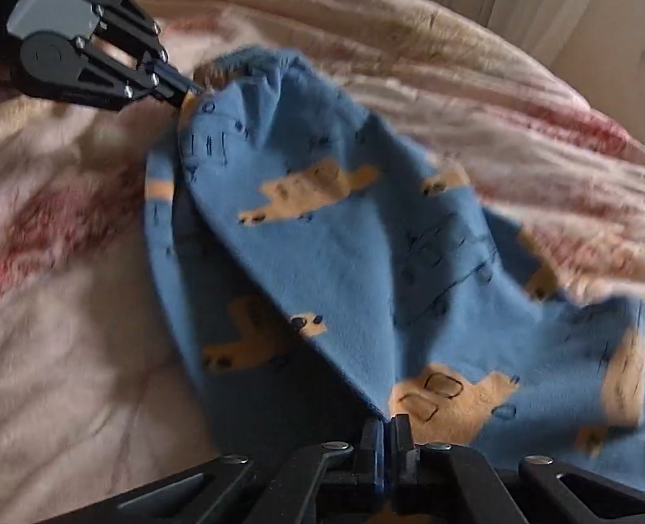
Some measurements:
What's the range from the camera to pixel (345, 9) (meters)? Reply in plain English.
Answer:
Looking through the camera, pixel (345, 9) is about 0.538 meters away.
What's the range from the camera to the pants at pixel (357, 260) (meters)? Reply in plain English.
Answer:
Looking through the camera, the pants at pixel (357, 260) is about 0.234 meters away.
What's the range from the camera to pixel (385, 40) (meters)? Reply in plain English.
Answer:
Looking through the camera, pixel (385, 40) is about 0.512 meters away.
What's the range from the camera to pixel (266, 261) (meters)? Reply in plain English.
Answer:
Looking through the camera, pixel (266, 261) is about 0.230 meters away.
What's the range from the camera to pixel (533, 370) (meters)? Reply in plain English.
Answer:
Looking through the camera, pixel (533, 370) is about 0.194 meters away.
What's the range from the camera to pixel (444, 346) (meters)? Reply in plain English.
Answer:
Looking through the camera, pixel (444, 346) is about 0.202 meters away.
